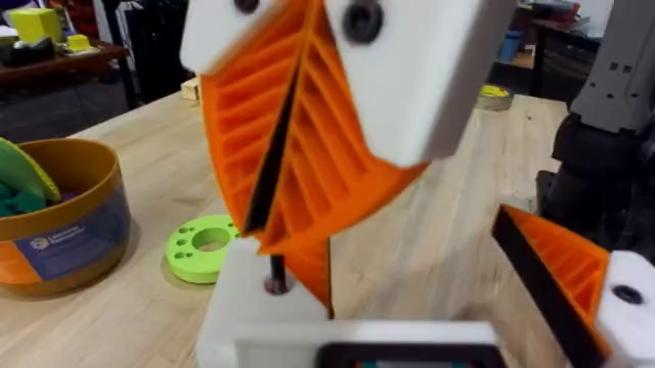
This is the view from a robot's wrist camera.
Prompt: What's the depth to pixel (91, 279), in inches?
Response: ~13.7 in

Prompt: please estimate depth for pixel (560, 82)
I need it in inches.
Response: ~59.2 in

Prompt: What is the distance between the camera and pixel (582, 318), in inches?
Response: ~5.4 in

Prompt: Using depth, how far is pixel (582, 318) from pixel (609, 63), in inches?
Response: ~12.3 in

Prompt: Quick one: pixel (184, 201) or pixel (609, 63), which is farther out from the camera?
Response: pixel (184, 201)

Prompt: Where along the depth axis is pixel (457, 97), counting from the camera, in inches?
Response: ~3.8 in

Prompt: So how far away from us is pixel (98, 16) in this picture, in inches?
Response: ~119.1 in

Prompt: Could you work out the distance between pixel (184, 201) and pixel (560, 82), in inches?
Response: ~62.7 in

